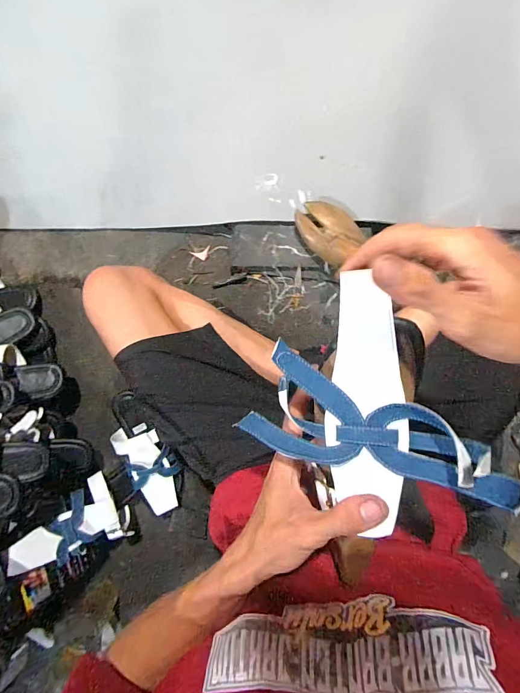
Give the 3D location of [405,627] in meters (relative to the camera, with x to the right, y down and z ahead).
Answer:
(0.104, 0.201, 0.248)

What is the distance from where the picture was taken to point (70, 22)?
0.579 meters

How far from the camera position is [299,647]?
0.248 meters

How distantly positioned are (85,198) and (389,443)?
687 mm

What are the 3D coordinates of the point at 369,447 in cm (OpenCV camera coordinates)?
(8.4, 7.7, 26.4)

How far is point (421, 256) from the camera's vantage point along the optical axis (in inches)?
9.09

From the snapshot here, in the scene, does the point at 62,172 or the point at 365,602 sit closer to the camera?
the point at 365,602

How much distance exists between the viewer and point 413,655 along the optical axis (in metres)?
0.226

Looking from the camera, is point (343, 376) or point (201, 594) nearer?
point (343, 376)

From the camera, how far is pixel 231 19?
61.3 centimetres

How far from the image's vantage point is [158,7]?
577 millimetres

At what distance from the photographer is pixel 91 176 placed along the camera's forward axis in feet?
2.135

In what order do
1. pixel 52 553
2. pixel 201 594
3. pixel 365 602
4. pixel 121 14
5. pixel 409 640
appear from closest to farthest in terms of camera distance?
pixel 409 640
pixel 365 602
pixel 201 594
pixel 52 553
pixel 121 14

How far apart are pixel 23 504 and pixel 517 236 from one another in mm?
941

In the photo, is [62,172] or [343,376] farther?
[62,172]

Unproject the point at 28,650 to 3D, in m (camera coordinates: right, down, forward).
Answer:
(-0.382, 0.501, 0.568)

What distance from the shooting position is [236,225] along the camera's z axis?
2.029 feet

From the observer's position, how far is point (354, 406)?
272mm

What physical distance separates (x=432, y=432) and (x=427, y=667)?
14.5 centimetres

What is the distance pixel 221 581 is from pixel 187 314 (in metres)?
0.349

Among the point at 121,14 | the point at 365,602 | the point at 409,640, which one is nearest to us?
the point at 409,640

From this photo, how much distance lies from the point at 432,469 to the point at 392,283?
0.141 metres

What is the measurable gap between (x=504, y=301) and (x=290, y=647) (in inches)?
10.83
